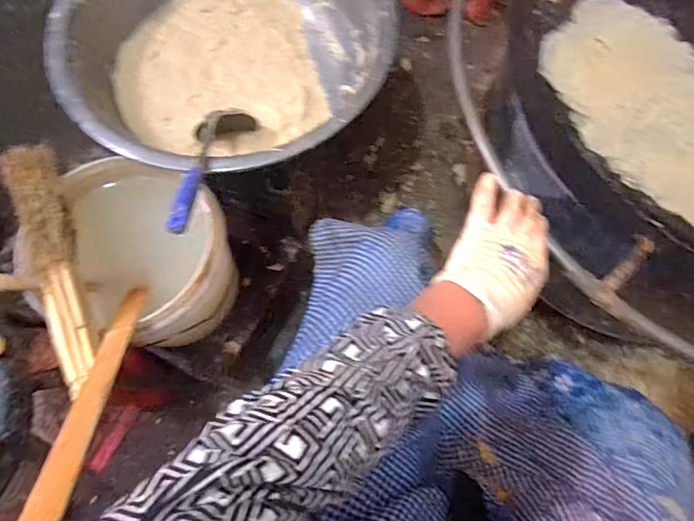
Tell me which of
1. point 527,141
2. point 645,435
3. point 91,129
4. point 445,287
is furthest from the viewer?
point 91,129

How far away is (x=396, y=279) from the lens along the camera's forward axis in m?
0.484

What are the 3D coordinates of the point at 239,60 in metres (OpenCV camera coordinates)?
(-0.197, -0.368, 0.832)

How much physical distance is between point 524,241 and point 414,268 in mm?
116

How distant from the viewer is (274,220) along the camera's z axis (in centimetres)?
84.4

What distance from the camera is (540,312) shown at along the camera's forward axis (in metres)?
0.966

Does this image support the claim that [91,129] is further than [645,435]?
Yes

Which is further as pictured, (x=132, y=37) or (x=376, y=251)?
(x=132, y=37)

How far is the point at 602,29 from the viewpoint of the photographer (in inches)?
20.38

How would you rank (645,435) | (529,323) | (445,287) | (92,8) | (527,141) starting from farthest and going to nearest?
(529,323)
(92,8)
(527,141)
(645,435)
(445,287)

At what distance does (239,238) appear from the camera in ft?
2.693

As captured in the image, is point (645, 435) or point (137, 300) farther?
point (137, 300)

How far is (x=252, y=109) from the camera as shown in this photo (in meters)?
0.785

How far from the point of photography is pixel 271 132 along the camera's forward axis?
779 mm

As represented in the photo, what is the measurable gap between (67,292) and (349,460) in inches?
16.89

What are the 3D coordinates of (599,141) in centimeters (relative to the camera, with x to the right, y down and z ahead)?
(27.5, -12.9, 48.9)

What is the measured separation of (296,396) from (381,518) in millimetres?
147

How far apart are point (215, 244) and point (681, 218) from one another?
54.6cm

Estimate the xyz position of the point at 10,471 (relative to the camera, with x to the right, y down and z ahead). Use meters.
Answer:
(-0.336, 0.210, 0.472)

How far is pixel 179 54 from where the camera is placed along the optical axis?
32.39 inches

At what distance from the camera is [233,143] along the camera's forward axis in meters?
0.756

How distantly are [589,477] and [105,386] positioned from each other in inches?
19.45

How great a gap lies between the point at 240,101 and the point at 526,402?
643 mm
